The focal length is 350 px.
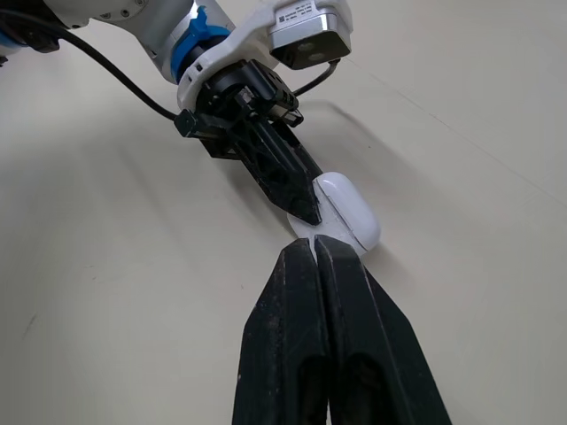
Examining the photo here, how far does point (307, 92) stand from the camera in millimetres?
338

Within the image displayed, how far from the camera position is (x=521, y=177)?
0.264m

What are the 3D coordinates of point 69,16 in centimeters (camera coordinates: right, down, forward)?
(-14.0, -12.8, 22.2)

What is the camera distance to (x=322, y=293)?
7.1 cm

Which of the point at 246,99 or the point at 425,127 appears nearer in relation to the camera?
the point at 246,99

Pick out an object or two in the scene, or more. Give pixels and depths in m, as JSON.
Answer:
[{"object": "case", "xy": [347, 213], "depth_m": 0.200}]

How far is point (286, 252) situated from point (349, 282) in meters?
0.019

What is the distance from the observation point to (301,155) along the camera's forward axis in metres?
0.228

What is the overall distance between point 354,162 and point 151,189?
16.0 cm

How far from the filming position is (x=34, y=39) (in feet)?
0.720

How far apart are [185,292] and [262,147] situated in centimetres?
10.0

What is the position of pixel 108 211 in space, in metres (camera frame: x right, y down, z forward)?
(-0.130, -0.002, 0.255)

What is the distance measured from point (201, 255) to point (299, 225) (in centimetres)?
6.8

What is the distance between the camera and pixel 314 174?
0.718 feet

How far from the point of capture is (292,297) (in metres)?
0.068

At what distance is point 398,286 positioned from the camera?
20.6 cm

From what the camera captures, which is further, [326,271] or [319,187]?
[319,187]

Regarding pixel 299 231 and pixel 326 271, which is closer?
pixel 326 271
